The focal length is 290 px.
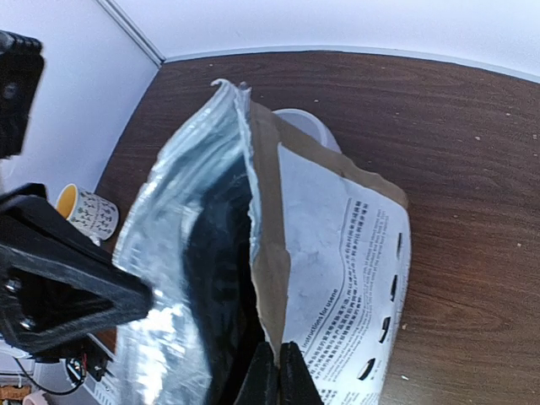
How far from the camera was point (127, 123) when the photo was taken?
67.0 cm

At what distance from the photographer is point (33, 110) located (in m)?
0.471

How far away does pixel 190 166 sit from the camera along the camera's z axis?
0.340 feet

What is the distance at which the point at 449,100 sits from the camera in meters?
0.394

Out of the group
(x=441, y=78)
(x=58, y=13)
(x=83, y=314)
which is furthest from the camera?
(x=58, y=13)

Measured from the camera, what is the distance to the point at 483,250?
0.306 metres

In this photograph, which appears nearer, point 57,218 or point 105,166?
point 57,218

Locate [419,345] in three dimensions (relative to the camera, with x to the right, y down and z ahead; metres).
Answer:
(0.183, 0.182, 0.296)

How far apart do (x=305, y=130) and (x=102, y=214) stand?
0.421 meters

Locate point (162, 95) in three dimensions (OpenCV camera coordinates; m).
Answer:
(-0.283, -0.265, 0.655)

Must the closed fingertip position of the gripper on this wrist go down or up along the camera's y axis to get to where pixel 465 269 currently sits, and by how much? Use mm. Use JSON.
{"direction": "down", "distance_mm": 35}

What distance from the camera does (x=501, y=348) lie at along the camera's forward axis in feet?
0.824

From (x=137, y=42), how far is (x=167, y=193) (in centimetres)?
79.5

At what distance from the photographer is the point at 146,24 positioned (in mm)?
620

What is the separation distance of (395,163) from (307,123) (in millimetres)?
143

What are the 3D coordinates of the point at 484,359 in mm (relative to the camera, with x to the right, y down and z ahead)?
(267, 201, 256)

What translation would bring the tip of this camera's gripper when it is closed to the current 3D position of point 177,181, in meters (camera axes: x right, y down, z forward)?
(-0.038, -0.062, 0.013)

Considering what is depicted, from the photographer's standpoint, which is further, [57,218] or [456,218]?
[456,218]

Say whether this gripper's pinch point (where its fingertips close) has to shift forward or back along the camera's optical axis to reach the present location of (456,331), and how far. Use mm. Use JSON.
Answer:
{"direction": "forward", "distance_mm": 192}

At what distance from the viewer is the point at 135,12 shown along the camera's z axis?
578 millimetres

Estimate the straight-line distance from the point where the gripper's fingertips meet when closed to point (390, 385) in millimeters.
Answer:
303

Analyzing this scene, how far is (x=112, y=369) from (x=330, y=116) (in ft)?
2.036

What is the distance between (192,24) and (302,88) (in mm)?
343

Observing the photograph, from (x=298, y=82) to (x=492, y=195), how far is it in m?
0.390

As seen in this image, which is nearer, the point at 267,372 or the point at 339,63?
the point at 267,372

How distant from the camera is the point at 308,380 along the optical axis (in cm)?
6.6

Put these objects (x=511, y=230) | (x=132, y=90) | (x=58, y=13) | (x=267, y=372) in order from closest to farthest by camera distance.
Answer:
1. (x=267, y=372)
2. (x=511, y=230)
3. (x=58, y=13)
4. (x=132, y=90)
